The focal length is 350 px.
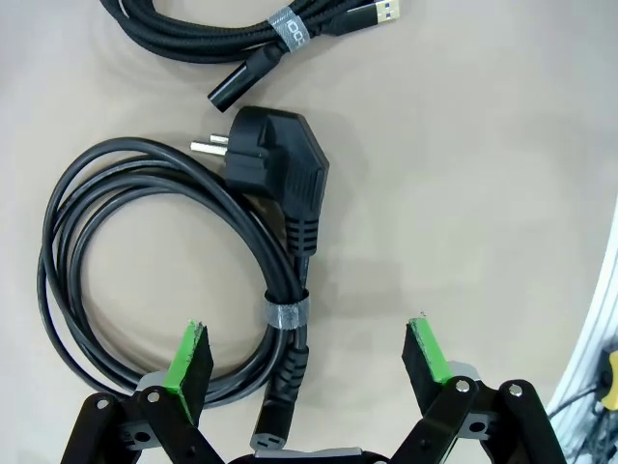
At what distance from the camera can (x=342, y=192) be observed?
0.161 metres

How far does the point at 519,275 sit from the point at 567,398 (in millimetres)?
387

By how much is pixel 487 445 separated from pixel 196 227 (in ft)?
0.505

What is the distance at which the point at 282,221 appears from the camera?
0.531 feet

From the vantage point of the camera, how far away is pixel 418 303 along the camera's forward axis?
173 millimetres

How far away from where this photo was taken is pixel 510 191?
15.9cm

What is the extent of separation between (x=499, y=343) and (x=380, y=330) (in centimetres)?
7.6

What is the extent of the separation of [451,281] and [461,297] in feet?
0.038

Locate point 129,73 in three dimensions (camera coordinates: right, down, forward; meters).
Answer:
(-0.090, -0.083, 0.147)

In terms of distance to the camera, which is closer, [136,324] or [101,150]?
[101,150]

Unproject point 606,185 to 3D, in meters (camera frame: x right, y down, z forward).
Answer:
(0.184, -0.033, 0.156)

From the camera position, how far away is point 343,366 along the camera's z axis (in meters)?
0.182

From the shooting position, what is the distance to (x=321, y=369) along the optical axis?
18.3 centimetres

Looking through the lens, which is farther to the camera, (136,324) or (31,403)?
(31,403)

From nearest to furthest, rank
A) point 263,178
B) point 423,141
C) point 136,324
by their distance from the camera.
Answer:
point 263,178 < point 423,141 < point 136,324

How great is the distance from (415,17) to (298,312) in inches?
5.92

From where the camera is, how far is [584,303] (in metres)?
0.174

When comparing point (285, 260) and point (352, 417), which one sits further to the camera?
point (352, 417)

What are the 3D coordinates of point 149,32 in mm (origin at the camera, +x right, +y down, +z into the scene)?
(-72, -94, 128)

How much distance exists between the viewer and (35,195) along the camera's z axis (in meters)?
0.161

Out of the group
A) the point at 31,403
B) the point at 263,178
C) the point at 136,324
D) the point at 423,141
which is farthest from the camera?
the point at 31,403

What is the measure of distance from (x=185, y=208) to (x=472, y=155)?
14.3 cm

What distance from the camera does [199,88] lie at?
0.150 meters
